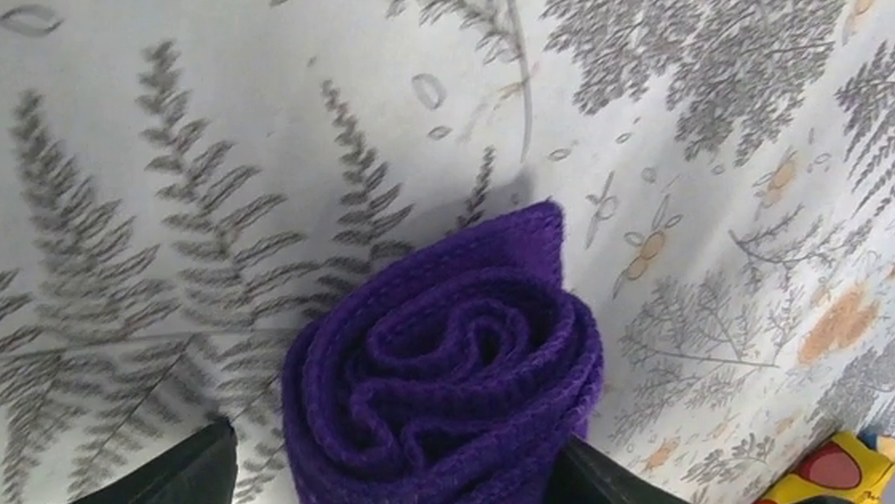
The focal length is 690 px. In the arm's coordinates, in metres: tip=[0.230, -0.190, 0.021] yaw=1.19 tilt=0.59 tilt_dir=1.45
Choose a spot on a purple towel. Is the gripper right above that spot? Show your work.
Purple towel: pixel (441, 375)
Where the gripper would land: (384, 439)
Offset right in the image ≈ 0.009 m
Offset up in the image ≈ 0.020 m
Image right, in the arm's axes = (cos(yaw), sin(yaw)) = (cos(1.19), sin(1.19)) = (0.372, 0.928)
Image up, in the arm's axes = (-sin(yaw), cos(yaw)) = (-0.928, 0.372)
Move = offset right × image right + offset up × image up = 0.009 × (0.372, 0.928) + 0.020 × (-0.928, 0.372) = (-0.015, 0.016) m
Target = tip + move = (0.230, -0.190) + (-0.015, 0.016) = (0.215, -0.174) m
Length of the move = √((-0.015)² + 0.016²) = 0.022 m
Lined up (within 0.02 m)? 0.022 ≥ 0.02, so no
